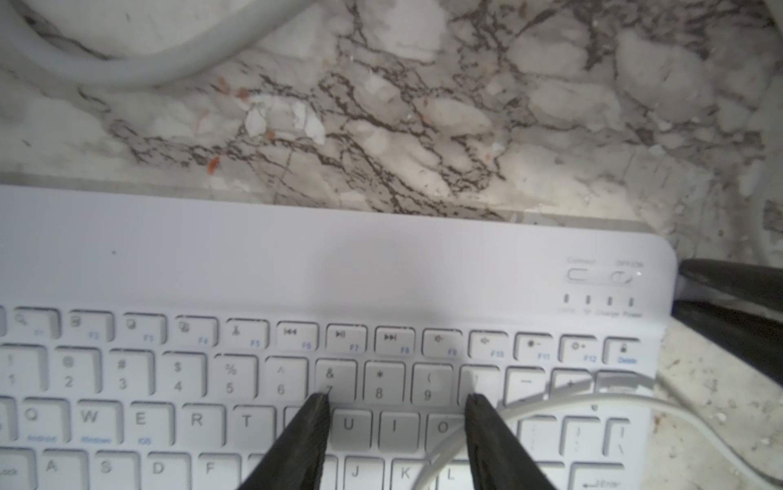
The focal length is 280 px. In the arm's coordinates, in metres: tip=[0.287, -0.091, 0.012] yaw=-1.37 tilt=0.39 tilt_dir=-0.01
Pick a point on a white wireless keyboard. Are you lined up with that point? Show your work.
White wireless keyboard: pixel (183, 313)
Where the gripper would land: (394, 400)
Error right in the picture ≈ -0.071 m
Error up in the picture ≈ 0.031 m
Picture right, in the arm's axes = (cos(yaw), sin(yaw)) = (cos(-1.37), sin(-1.37)) = (0.199, -0.980)
Picture up, in the arm's axes = (-sin(yaw), cos(yaw)) = (0.980, 0.199)
Move = error right · picture right + error up · picture up = -0.071 · (0.199, -0.980) + 0.031 · (0.980, 0.199) = (0.016, 0.076) m
New position = tip + move = (0.287, -0.091) + (0.016, 0.076) = (0.303, -0.015) m
Length of the move = √(0.016² + 0.076²) = 0.078 m
Lined up (within 0.02 m)? 0.078 ≥ 0.02, so no
